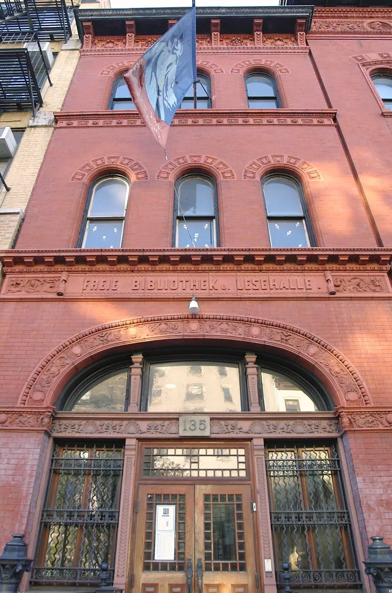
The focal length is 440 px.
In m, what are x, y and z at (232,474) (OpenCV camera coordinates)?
(0.62, 2.99, 7.47)

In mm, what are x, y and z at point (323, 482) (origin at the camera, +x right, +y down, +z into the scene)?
(2143, 3125, 7441)

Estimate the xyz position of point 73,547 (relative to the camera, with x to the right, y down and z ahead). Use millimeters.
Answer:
(-1938, 3956, 6996)

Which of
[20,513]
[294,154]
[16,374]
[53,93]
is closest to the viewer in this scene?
[20,513]

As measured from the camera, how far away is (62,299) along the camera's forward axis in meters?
8.82

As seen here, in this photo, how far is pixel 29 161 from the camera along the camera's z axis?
11.6 metres

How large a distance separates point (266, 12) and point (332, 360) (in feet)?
41.5

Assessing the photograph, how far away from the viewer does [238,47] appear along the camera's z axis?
14703mm

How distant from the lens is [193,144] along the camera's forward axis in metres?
11.7

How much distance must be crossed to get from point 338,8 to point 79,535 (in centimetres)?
1813

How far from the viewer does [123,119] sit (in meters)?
12.4

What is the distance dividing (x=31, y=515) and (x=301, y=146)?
1025 cm

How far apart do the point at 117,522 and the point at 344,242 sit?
23.2 ft

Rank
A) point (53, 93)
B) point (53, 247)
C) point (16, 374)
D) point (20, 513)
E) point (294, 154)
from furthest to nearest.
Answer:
point (53, 93), point (294, 154), point (53, 247), point (16, 374), point (20, 513)

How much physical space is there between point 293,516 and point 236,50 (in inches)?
547

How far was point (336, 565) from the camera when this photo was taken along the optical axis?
682 cm

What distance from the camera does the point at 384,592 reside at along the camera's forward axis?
5.52 metres

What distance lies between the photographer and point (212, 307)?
8.73 m

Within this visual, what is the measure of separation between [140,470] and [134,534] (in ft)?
3.12

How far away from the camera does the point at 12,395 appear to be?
25.4 feet

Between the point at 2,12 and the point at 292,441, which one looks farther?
the point at 2,12

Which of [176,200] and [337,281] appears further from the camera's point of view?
[176,200]

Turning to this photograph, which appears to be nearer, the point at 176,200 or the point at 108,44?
the point at 176,200
